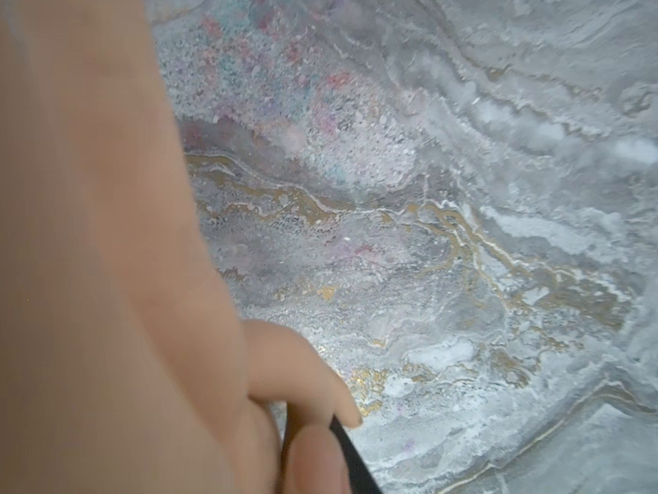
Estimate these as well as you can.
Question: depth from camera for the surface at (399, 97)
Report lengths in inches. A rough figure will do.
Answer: Around 7 inches.

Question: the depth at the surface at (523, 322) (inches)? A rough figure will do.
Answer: Around 8 inches.

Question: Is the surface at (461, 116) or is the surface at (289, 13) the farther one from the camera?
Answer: The surface at (461, 116).

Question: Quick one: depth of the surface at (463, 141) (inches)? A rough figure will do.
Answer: Around 8 inches.

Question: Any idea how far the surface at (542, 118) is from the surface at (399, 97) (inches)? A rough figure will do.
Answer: Around 3 inches.

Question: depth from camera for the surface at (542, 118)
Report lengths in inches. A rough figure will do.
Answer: Around 8 inches.

